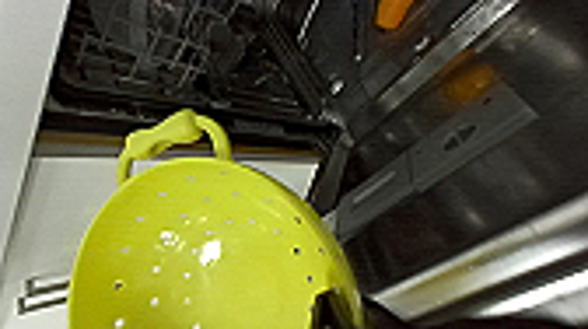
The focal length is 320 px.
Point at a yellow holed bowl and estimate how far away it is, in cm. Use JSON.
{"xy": [211, 253], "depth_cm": 17.8}
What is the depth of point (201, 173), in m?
0.15
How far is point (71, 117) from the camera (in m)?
0.35
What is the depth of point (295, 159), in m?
0.58
